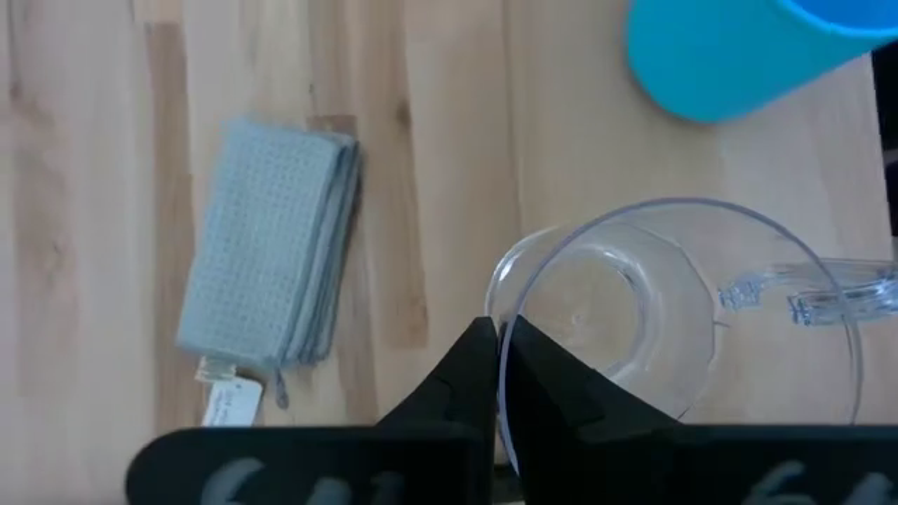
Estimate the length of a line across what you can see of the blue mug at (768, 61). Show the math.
True span ≈ 8.7 cm
Opposite edges: (627, 61), (848, 61)
Apparent span = 848 - 627 = 221 px
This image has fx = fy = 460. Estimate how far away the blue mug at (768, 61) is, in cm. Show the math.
Distance from the camera = focal length * true span / apparent span = 460 * 8.7 / 221 = 18.1 cm
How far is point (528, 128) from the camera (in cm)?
22.7
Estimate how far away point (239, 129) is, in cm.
33.3
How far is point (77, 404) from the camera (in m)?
0.34
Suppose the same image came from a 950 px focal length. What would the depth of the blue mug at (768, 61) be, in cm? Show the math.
Distance from the camera = focal length * true span / apparent span = 950 * 8.7 / 221 = 37.4 cm
